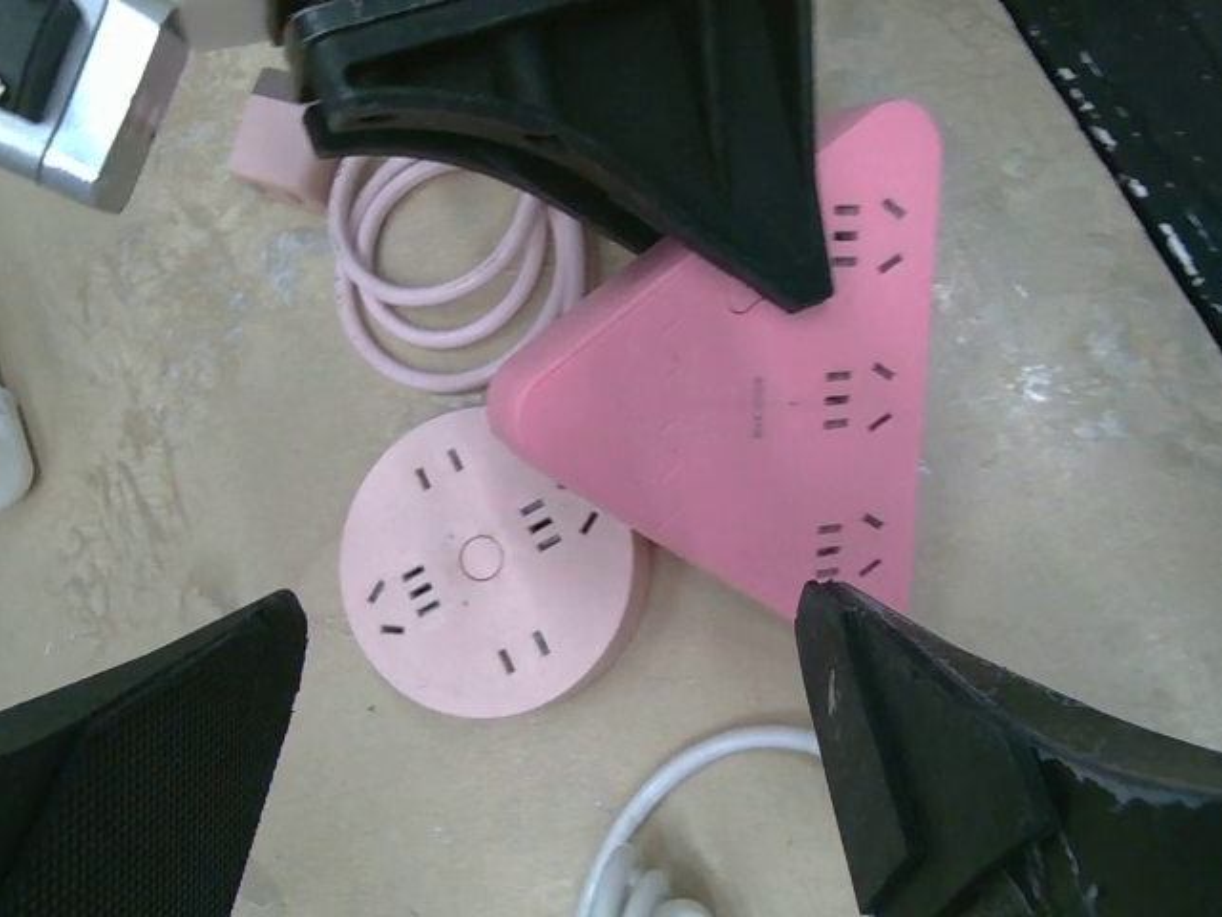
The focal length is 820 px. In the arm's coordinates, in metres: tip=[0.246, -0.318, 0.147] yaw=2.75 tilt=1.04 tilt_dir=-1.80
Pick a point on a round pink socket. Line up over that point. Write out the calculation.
Round pink socket: at (482, 562)
Going straight down, the gripper lands at: (684, 607)
Gap right in the picture ~ -0.060 m
Gap up in the picture ~ 0.014 m
Picture right, in the arm's axes = (cos(yaw), sin(yaw)) = (cos(2.75), sin(2.75)) = (-0.924, 0.382)
Picture up, in the arm's axes = (-sin(yaw), cos(yaw)) = (-0.382, -0.924)
Move = gap right * picture right + gap up * picture up = -0.060 * (-0.924, 0.382) + 0.014 * (-0.382, -0.924) = (0.050, -0.036) m
New position = tip + move = (0.246, -0.318) + (0.050, -0.036) = (0.296, -0.354) m
Distance to move = sqrt(0.050**2 + (-0.036)**2) = 0.062 m
Lined up before the move (within 0.02 m)? 0.062 >= 0.02, so no
